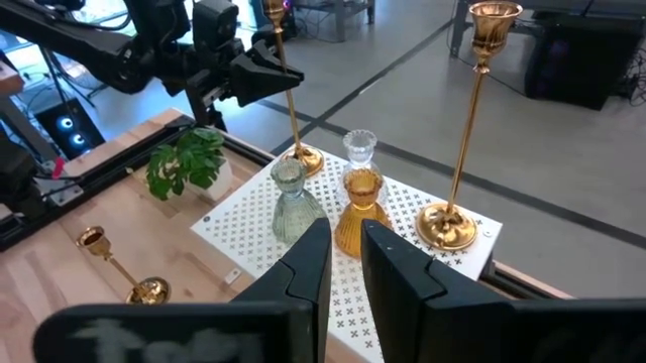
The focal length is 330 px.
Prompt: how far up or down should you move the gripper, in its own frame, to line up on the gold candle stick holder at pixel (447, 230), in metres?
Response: 0.127m down

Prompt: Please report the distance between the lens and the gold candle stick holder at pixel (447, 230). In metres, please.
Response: around 0.366m

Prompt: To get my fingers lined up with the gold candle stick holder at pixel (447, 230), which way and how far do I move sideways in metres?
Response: 0.130m to the right

